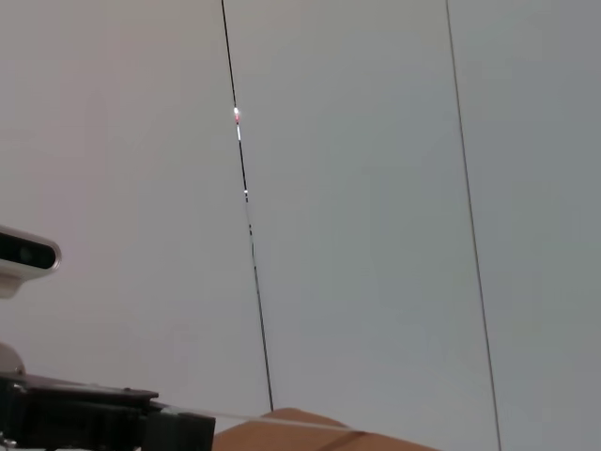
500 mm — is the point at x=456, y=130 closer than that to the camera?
No
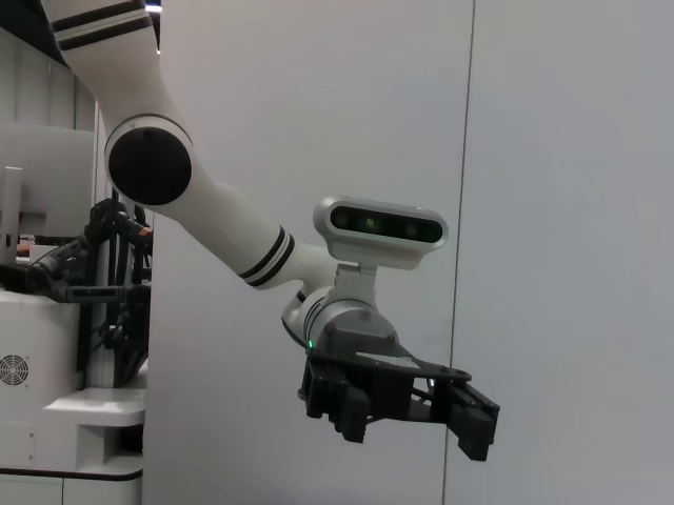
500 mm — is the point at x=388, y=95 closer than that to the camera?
No
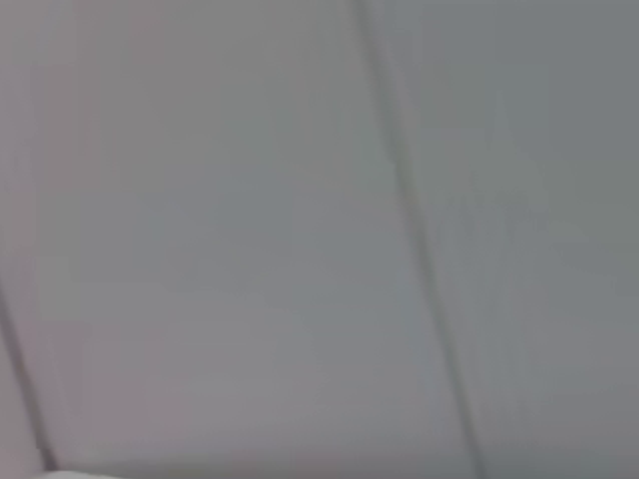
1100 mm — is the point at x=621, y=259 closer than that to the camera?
Yes
